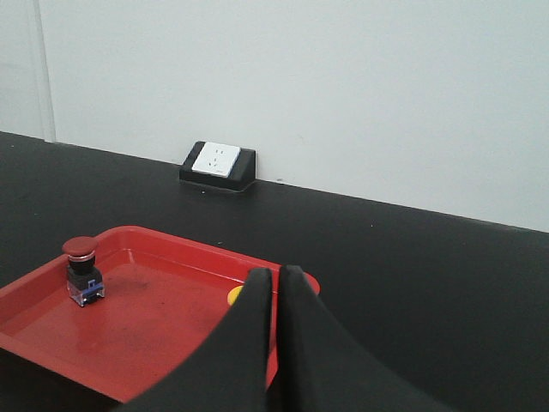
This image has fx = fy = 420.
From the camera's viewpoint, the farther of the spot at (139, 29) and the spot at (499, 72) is the spot at (139, 29).
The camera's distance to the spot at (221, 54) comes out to 90.5 cm.
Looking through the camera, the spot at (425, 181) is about 85.3 cm away.
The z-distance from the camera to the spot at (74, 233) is 69.2 cm.
